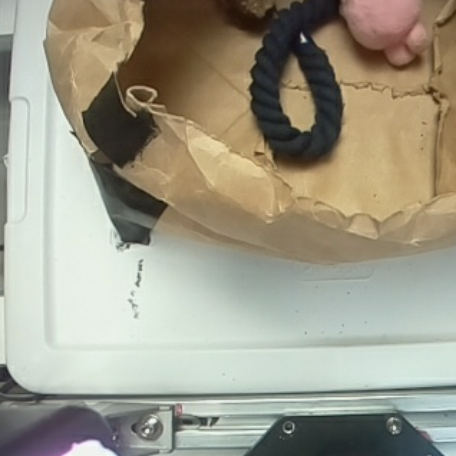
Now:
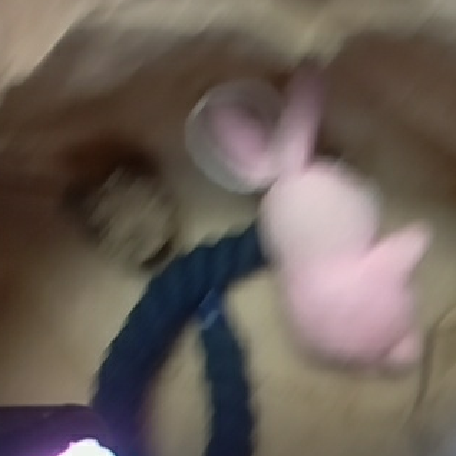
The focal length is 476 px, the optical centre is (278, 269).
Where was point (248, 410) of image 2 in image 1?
[336, 87]
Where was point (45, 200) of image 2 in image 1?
[193, 2]
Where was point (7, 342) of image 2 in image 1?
[185, 83]
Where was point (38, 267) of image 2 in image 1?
[196, 39]
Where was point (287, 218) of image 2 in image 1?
out of view
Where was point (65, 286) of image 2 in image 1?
[214, 47]
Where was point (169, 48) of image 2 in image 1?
out of view
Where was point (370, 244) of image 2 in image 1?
out of view
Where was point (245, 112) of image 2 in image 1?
out of view
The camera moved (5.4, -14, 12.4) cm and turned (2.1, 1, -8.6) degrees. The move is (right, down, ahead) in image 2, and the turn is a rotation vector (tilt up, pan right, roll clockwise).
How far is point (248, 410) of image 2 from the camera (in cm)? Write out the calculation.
Match in image 1: (336, 87)
Lens distortion: small
Without the rotation = (336, 87) rotated by (-2.1, -1, 8.6) degrees = (352, 117)
Disparity in y = 117 − 410 = -293 px
Pixels from centre = 117 − 269 = -152 px
Depth = (focal length × move down − pixels from centre × move ahead) ÷ disparity = (476 × (-14) − (-152) × 12.4) ÷ (-293) = (-6664 − (-1884.8)) ÷ (-293) = -4779.2 ÷ (-293) = 16.3 cm
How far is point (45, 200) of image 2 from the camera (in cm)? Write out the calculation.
Match in image 1: (193, 2)
Lens distortion: too large to triangulate
Depth ≈ 17.7 cm
